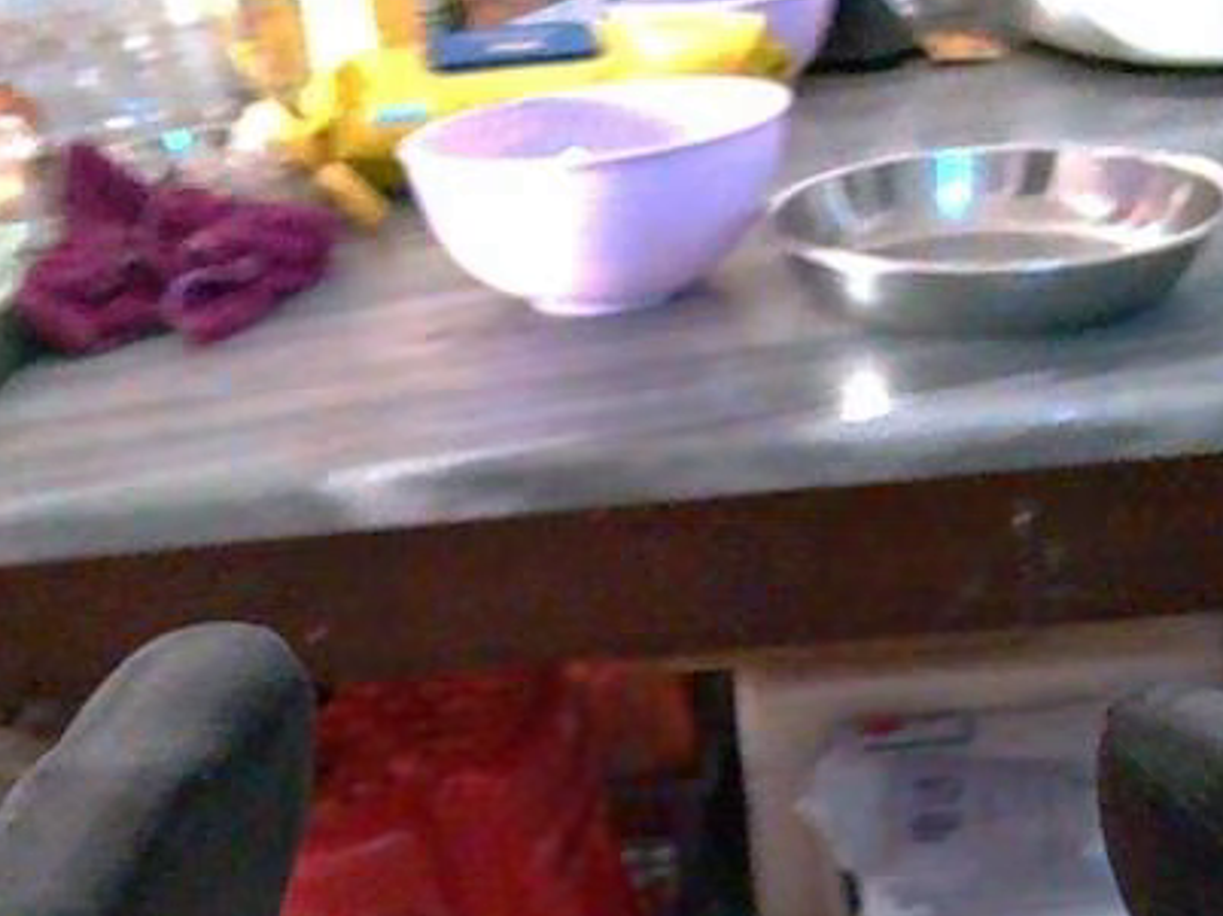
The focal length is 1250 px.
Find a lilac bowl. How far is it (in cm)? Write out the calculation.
Location: (597, 199)
Endpoints: (432, 231), (776, 168)
Size in the image = √((776 - 432)² + (231 - 168)²) = 350 px
Real size ≈ 12.6 cm
Depth = focal length × real size / size in the image = 1250 × 12.6 / 350 = 45.0 cm
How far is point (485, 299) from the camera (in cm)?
50.5
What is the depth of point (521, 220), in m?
0.43
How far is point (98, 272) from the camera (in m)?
0.52
